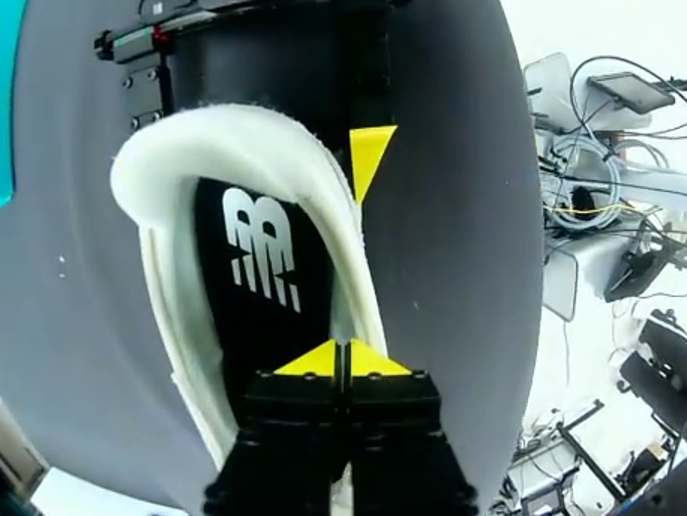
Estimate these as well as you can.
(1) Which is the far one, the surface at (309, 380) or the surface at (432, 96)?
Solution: surface at (432, 96)
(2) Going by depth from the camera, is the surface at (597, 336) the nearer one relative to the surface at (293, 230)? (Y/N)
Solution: N
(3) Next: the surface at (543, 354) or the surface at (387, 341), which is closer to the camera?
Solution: surface at (387, 341)
